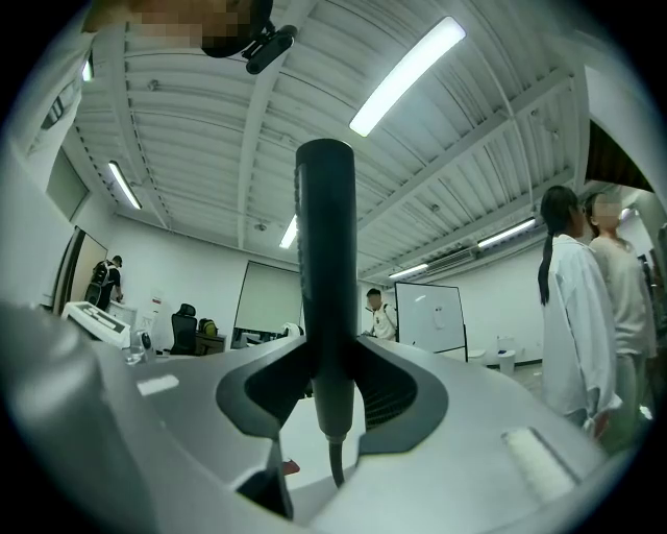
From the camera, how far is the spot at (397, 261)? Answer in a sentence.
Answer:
That's 3.80 metres.
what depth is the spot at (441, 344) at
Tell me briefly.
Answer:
Looks like 1.64 metres.
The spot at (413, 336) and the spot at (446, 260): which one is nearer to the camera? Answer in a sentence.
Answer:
The spot at (413, 336) is closer to the camera.
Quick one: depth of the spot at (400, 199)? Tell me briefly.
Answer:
Estimated at 1.90 metres.
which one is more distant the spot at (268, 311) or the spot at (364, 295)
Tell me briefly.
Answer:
The spot at (364, 295), I'd say.
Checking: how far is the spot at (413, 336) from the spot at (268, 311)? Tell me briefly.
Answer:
approx 3.18 metres
